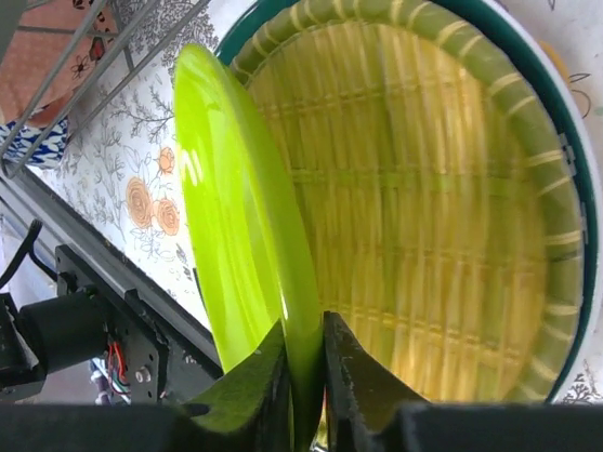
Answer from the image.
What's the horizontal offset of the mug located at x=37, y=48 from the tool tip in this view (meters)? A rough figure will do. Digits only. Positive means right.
-0.15
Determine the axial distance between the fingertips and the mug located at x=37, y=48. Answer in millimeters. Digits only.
170
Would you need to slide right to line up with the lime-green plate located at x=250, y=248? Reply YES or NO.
NO
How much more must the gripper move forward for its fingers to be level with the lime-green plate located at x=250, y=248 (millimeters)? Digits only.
44
